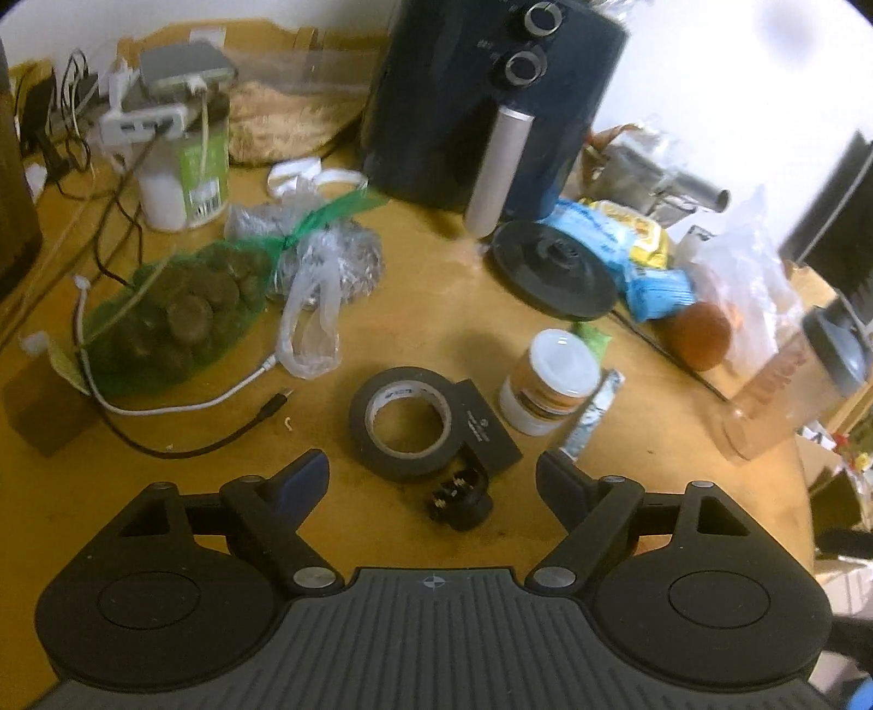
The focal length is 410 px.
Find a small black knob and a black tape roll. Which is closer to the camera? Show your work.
Small black knob: at (461, 500), depth ~ 21.8 cm
Black tape roll: at (404, 421), depth ~ 27.8 cm
Comparison: 21.8 < 27.8
Closer to the camera: small black knob
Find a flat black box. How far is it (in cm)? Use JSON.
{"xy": [486, 432], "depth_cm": 27.2}
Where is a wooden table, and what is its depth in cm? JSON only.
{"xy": [415, 328], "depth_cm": 33.1}
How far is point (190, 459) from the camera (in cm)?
21.7
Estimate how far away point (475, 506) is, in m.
0.222
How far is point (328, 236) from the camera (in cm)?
31.4
